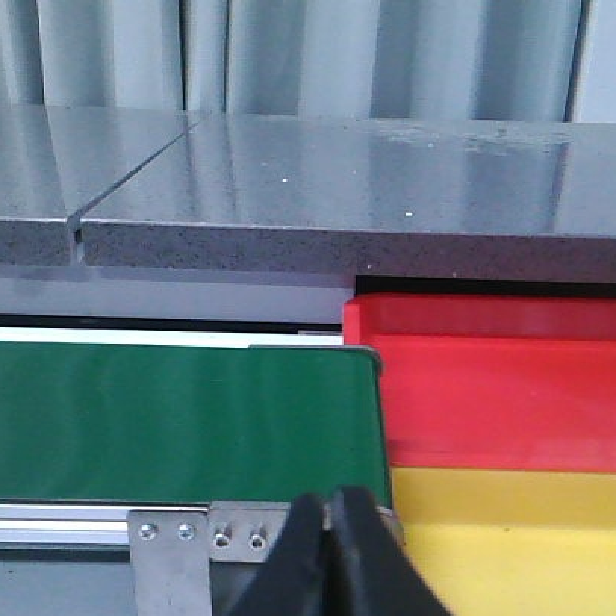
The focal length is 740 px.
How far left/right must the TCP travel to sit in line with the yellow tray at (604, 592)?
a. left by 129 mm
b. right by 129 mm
b. right by 129 mm
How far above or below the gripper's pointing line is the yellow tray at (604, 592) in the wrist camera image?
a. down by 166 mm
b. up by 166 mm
a. down by 166 mm
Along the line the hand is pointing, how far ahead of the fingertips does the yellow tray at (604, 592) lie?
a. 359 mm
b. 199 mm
b. 199 mm
